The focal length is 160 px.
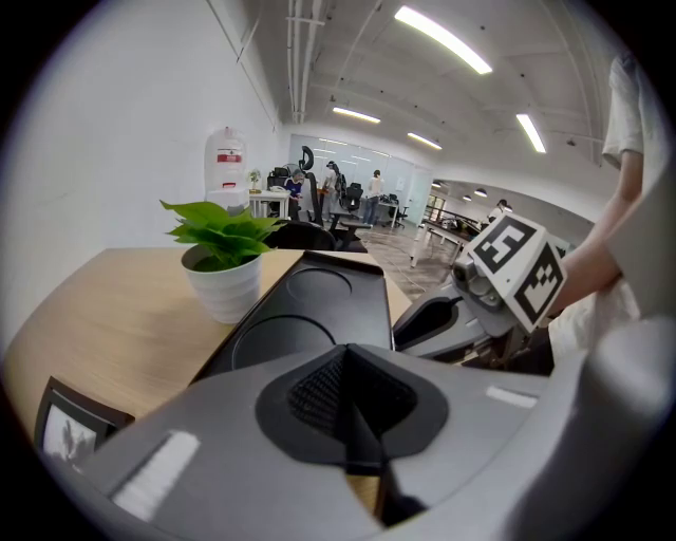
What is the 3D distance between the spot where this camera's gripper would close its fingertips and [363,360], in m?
0.022

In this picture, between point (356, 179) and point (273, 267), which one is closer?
point (273, 267)

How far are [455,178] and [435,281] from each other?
4.054 metres

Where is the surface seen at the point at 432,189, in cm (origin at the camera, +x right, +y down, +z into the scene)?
(317.9, -275.1, 475.2)

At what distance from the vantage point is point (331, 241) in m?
0.722

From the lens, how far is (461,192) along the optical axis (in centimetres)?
407.2

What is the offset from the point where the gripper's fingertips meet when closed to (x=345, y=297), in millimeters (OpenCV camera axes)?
(-2, -18, 80)

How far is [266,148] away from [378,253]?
9.343 ft

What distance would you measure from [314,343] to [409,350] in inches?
3.79

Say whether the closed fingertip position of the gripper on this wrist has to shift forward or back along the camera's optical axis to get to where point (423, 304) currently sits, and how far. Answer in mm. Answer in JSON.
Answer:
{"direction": "forward", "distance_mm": 72}

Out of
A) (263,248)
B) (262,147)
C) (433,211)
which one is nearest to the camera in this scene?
(263,248)

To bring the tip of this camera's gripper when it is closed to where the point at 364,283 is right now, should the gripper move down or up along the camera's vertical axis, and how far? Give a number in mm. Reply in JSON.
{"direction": "up", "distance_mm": 32}

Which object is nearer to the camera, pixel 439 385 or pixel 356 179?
pixel 439 385

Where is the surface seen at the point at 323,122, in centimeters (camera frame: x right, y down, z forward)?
(-46.4, -390.1, 331.5)

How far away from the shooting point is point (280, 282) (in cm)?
18.8

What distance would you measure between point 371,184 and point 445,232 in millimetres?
2678

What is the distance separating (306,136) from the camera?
11.440 ft

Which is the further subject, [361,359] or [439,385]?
[361,359]

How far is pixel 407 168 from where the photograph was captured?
4.294 meters

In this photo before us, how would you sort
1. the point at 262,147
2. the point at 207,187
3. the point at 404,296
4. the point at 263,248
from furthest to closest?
the point at 262,147
the point at 207,187
the point at 404,296
the point at 263,248

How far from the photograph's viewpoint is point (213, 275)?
0.458 ft

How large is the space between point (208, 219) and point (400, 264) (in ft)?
8.287

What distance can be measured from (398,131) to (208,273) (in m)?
5.606

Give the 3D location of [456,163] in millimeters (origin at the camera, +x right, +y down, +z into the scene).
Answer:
(3559, -3249, 3705)

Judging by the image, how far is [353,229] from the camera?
3.967ft

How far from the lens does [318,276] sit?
0.719 ft

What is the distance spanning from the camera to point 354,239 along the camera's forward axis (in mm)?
1615
